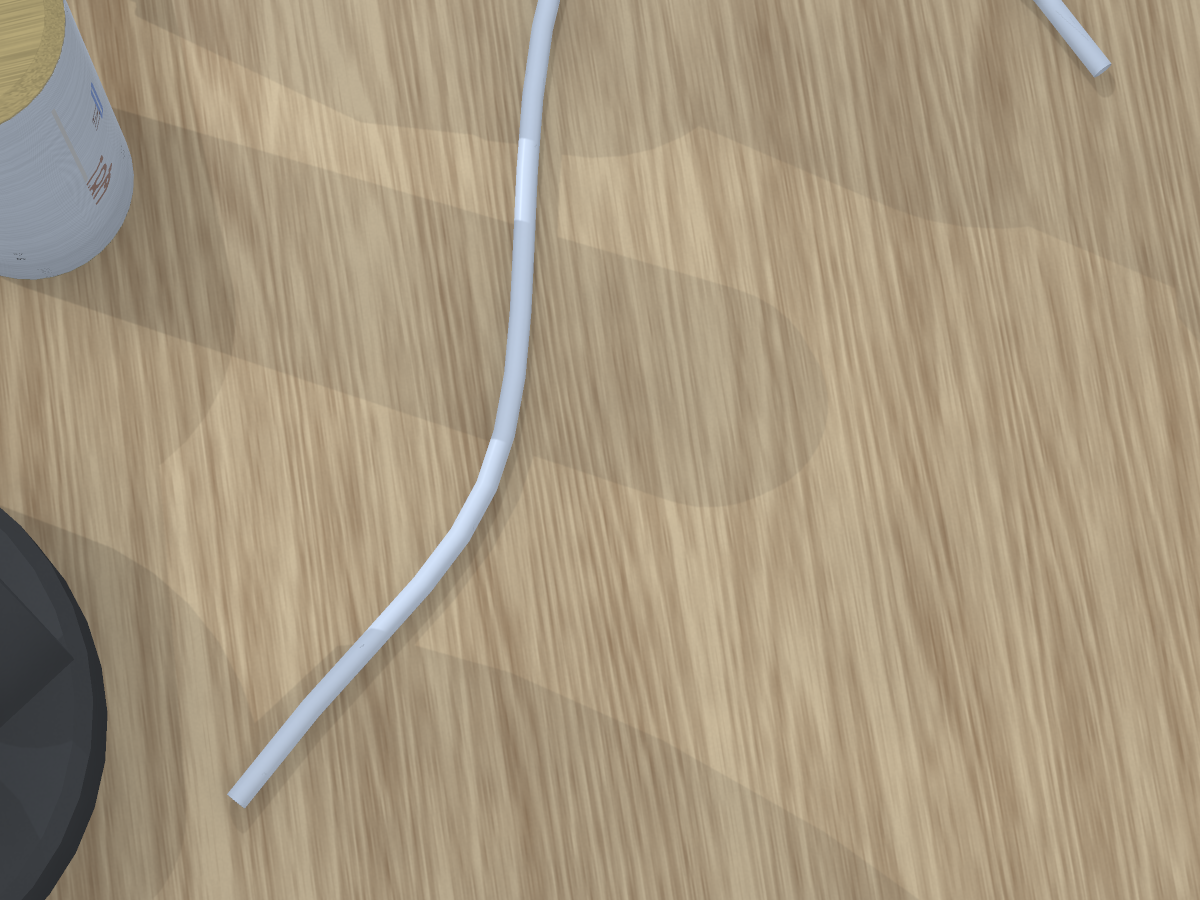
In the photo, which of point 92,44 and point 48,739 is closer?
point 48,739

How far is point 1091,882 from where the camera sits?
0.832 meters

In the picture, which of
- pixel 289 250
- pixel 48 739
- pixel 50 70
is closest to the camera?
pixel 50 70

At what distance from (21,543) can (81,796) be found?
6.4 cm

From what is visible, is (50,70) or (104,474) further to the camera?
(104,474)

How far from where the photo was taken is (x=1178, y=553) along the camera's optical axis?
84.9 cm

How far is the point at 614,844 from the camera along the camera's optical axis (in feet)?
2.729

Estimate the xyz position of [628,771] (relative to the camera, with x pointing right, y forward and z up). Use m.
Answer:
(0.007, 0.836, -0.082)

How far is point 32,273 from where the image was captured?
84.8 centimetres

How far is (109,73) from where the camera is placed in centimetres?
87.1

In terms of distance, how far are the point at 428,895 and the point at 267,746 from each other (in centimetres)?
5.6

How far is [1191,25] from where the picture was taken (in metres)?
0.878

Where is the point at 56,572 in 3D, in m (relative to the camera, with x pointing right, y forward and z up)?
(-0.136, 0.818, -0.031)

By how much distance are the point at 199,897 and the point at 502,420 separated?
144 millimetres

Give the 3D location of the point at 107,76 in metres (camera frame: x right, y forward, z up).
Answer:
(-0.131, 0.871, 0.099)

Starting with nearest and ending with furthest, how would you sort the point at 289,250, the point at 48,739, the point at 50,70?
1. the point at 50,70
2. the point at 48,739
3. the point at 289,250

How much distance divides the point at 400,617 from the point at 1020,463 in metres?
0.166

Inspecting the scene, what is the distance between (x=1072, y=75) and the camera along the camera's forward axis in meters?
0.875

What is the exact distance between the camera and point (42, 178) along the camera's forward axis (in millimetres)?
779

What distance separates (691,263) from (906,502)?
85 millimetres

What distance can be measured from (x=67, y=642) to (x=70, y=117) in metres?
0.131

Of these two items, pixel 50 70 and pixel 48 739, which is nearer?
pixel 50 70

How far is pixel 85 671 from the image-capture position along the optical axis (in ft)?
2.646
